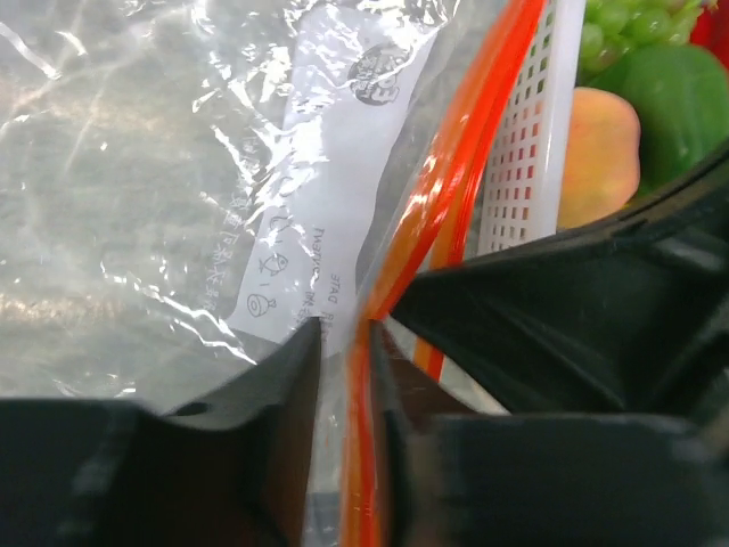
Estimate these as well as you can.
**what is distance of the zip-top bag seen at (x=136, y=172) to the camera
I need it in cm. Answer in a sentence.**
The camera sees the zip-top bag seen at (x=136, y=172) at a depth of 23.4 centimetres.

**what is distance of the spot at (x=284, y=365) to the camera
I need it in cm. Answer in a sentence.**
The camera sees the spot at (x=284, y=365) at a depth of 11.3 centimetres.

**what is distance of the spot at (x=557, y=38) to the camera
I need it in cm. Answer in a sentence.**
The camera sees the spot at (x=557, y=38) at a depth of 18.7 centimetres.

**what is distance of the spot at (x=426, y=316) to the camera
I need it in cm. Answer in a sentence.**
The camera sees the spot at (x=426, y=316) at a depth of 14.7 centimetres.

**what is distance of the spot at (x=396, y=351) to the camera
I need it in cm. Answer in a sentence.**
The camera sees the spot at (x=396, y=351) at a depth of 12.5 centimetres.

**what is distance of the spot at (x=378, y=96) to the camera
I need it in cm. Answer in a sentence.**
The camera sees the spot at (x=378, y=96) at a depth of 27.0 centimetres.

